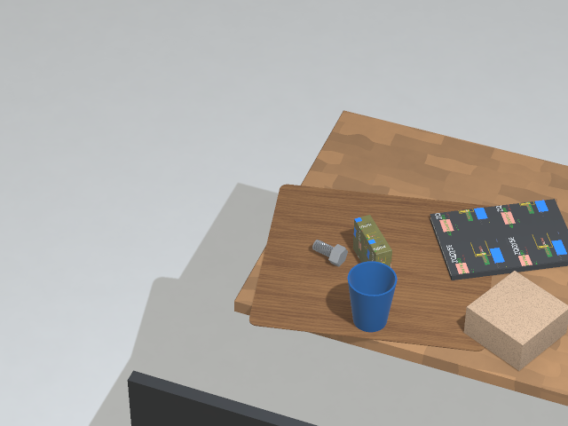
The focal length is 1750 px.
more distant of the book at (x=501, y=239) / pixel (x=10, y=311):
Pixel (x=10, y=311).
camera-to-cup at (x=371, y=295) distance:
2.75 metres.
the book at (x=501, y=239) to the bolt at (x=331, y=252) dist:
0.29 metres.
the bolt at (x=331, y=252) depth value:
2.92 metres.
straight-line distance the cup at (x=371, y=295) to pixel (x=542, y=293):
0.28 metres.
